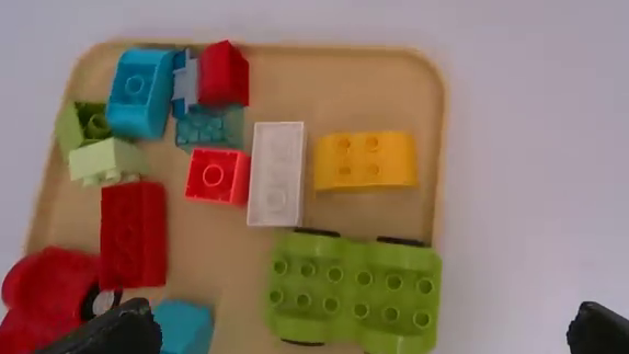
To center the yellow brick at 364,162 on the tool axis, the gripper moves 0.002 m to the right and 0.031 m down.
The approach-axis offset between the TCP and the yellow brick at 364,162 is 0.151 m.
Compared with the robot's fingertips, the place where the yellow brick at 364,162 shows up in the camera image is higher.
